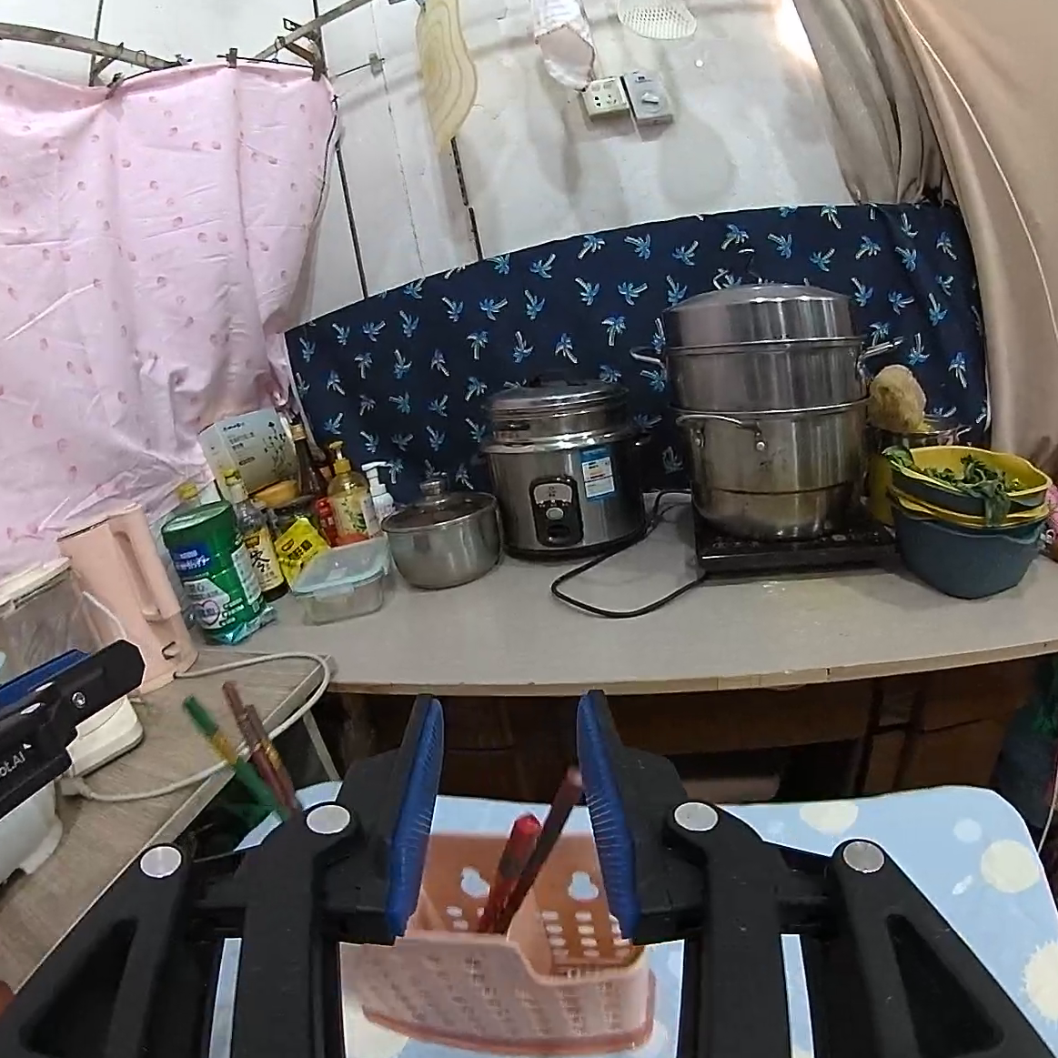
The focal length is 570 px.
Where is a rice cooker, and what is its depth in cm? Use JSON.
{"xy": [563, 444], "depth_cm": 80.7}
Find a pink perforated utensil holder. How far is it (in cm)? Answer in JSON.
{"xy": [553, 986], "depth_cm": 21.0}
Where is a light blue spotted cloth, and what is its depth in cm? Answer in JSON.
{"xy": [958, 842], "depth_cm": 28.5}
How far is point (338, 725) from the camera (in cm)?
77.1
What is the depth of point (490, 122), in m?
0.939
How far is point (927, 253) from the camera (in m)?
0.688
